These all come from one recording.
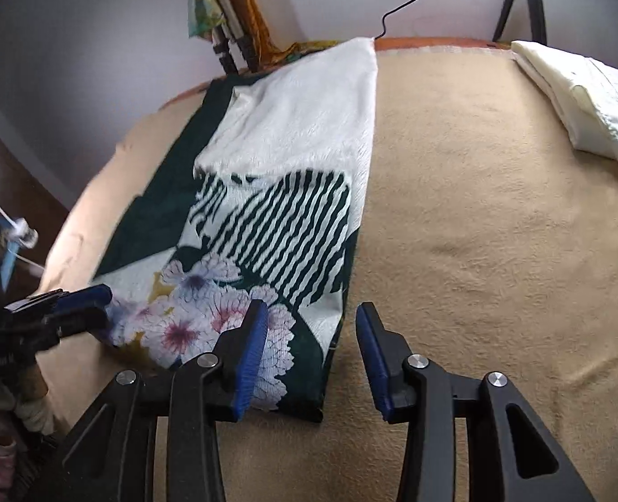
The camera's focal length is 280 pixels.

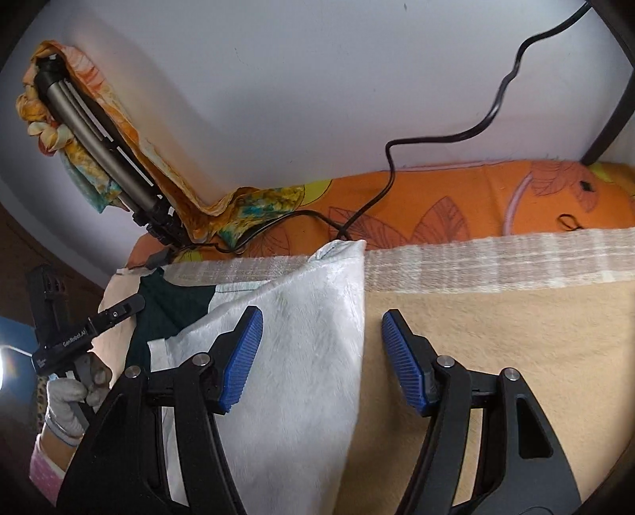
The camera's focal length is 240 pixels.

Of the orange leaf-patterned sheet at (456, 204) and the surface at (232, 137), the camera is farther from the surface at (232, 137).
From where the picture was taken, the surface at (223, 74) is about 5 in away.
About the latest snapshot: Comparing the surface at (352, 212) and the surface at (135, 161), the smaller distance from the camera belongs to the surface at (352, 212).
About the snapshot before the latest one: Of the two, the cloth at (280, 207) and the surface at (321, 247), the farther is the cloth at (280, 207).
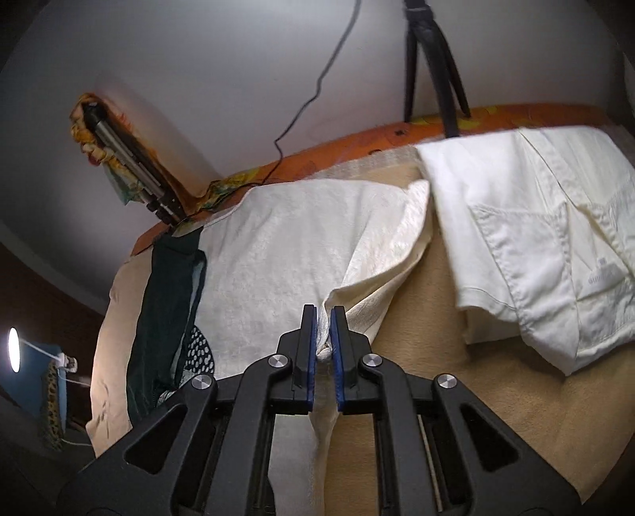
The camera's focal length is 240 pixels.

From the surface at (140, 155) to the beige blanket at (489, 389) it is 20 in.
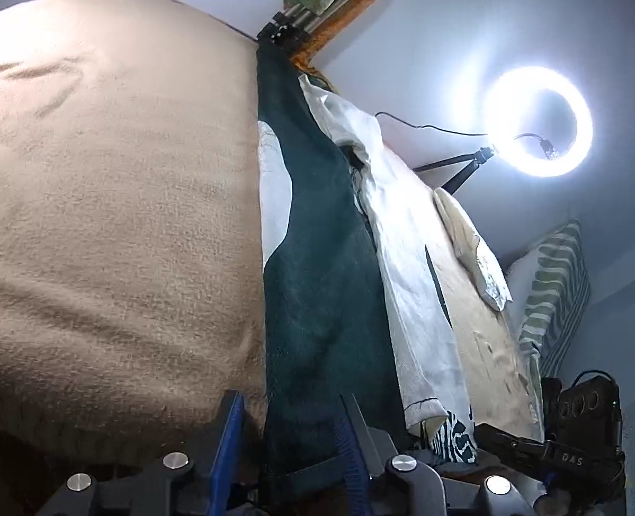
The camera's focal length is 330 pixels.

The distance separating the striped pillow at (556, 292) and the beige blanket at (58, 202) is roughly 45 in.
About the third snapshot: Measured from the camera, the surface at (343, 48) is 8 in away.
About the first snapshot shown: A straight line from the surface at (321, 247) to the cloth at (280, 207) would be 2 in long.
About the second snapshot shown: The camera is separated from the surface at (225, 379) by 3 in.
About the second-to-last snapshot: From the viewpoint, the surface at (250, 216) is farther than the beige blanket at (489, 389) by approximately 8 in.
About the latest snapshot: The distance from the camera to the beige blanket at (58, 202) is 4 in.
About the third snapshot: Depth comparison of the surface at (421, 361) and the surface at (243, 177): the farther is the surface at (243, 177).
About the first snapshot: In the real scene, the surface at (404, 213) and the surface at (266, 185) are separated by 4 in, point to point.
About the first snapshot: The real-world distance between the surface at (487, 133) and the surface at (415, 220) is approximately 4 in.
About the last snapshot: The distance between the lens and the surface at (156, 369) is 4 in.
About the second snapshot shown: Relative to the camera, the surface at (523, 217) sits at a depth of 4 in.
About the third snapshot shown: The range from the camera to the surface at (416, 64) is 8 in.
